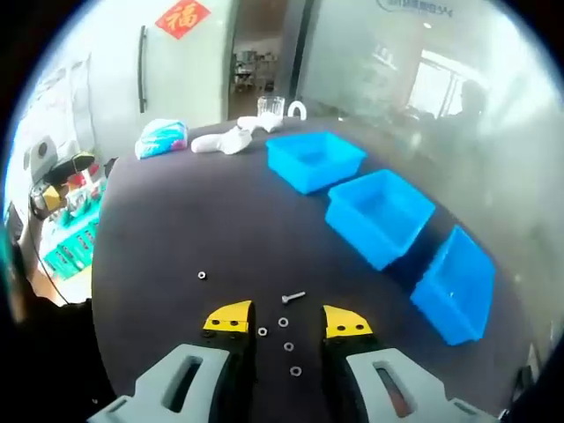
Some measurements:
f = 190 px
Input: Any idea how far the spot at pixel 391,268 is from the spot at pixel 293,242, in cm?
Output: 13.8 centimetres
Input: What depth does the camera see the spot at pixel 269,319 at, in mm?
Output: 163 millimetres
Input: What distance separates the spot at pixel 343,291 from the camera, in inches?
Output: 7.6 inches
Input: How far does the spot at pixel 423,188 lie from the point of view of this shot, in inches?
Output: 16.4 inches
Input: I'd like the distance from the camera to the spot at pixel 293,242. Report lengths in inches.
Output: 9.2 inches
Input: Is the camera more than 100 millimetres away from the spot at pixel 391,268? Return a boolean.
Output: true
